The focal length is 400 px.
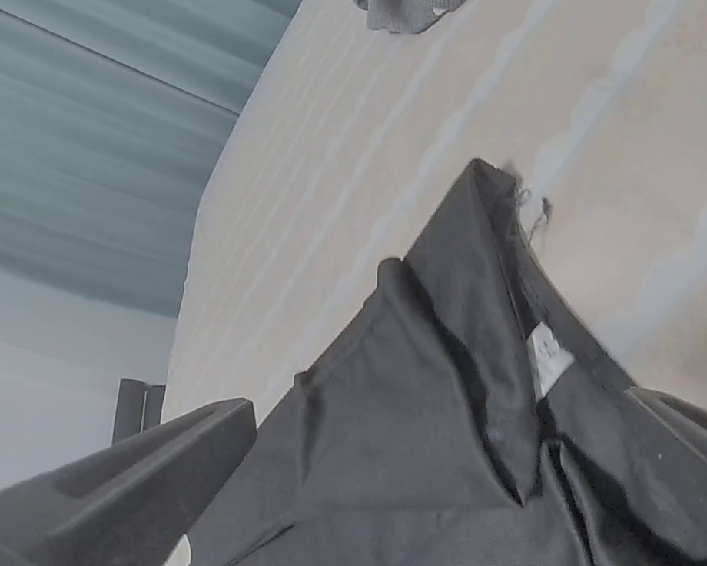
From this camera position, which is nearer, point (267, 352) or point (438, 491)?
point (438, 491)

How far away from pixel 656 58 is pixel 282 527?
37.2 centimetres

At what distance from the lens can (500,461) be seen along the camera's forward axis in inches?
5.90

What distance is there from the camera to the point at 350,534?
224 mm

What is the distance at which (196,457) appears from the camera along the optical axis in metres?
0.08

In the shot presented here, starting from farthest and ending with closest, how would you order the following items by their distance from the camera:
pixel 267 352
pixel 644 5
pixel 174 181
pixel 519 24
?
pixel 174 181 > pixel 267 352 > pixel 519 24 > pixel 644 5

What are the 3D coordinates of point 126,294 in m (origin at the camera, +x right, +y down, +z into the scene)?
(-1.408, 0.109, 2.385)

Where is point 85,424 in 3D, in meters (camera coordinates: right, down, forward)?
(-1.526, 0.837, 2.093)

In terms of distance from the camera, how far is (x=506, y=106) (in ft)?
0.61

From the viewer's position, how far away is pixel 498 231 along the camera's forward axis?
0.17 metres

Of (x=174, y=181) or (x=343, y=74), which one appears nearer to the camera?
(x=343, y=74)

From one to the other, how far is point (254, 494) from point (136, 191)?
1801 mm

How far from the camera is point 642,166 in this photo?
11.7cm

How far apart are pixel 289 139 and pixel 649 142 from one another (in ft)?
1.70

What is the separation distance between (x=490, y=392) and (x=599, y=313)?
57 mm

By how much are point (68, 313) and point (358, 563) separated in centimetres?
270.5

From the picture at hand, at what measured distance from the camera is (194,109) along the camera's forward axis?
1.47 meters

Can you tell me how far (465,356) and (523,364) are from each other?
0.03 metres

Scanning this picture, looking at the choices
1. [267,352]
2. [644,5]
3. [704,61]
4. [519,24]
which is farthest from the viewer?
[267,352]

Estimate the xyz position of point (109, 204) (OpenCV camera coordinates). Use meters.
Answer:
(-1.200, -0.333, 1.806)

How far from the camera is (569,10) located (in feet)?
0.50

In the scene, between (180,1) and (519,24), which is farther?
(180,1)

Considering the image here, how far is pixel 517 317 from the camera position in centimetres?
15.6
